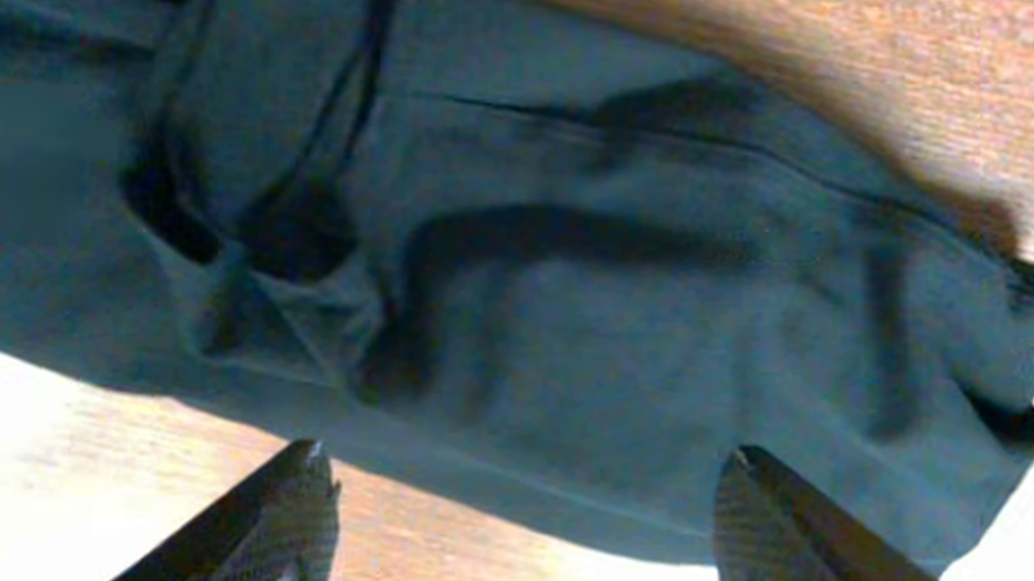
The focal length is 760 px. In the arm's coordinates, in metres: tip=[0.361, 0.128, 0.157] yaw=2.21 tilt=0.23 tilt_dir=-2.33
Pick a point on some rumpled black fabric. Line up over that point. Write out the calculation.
Rumpled black fabric: at (486, 230)
Where the gripper would land: (543, 230)
Gap right in the picture ≈ -0.016 m
Gap up in the picture ≈ 0.000 m
Picture right, in the arm's axes = (cos(yaw), sin(yaw)) = (cos(2.21), sin(2.21)) = (-0.597, 0.803)
Picture up, in the arm's axes = (-sin(yaw), cos(yaw)) = (-0.803, -0.597)
Move = gap right × picture right + gap up × picture up = -0.016 × (-0.597, 0.803) + 0.000 × (-0.803, -0.597) = (0.010, -0.013) m
Target = tip + move = (0.361, 0.128) + (0.010, -0.013) = (0.371, 0.115) m
Distance to move = √(0.010² + (-0.013)²) = 0.016 m
Lined up to begin with (within 0.02 m)? 0.016 < 0.02, so yes
